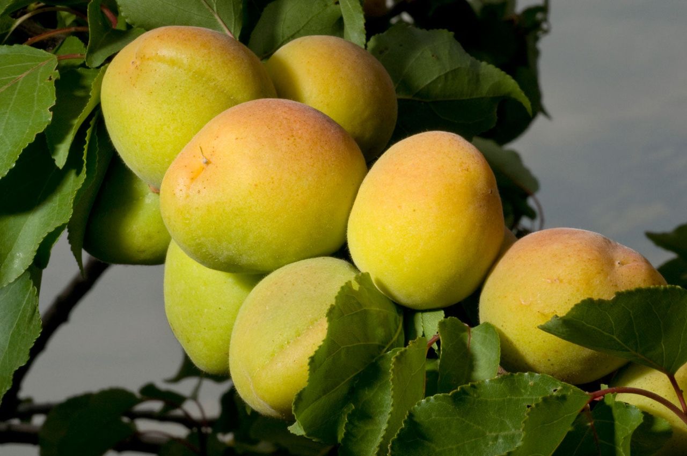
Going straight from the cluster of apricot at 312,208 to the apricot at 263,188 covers 1.4 cm.
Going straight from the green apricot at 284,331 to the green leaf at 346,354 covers 1.8 cm.
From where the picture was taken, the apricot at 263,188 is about 28.7 cm away.
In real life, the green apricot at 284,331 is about 4.2 cm long.
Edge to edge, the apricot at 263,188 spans 4.3 cm.
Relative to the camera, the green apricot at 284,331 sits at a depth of 27.9 cm.
